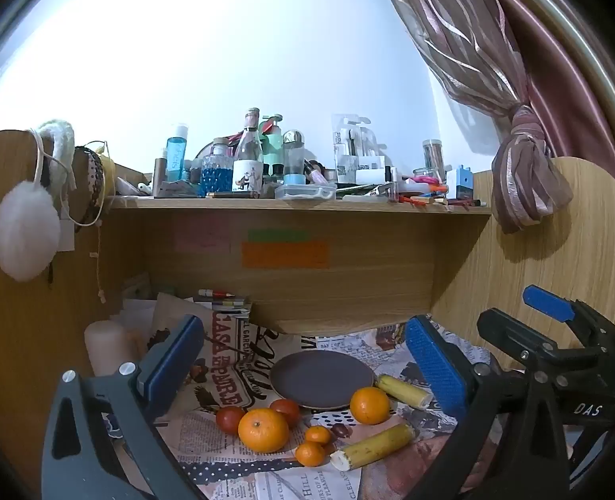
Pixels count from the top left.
Find the distance between the point at x=132, y=271 and the camera. Round it.
=> 46 cm
Please report the distance between the lens and the point at x=148, y=135. Round it.
=> 50 cm
Give me the direct distance from the point at x=353, y=236 to the point at x=361, y=364. Round it.
=> 30 cm
What is the depth value of the point at x=427, y=416? Round it.
=> 29 cm
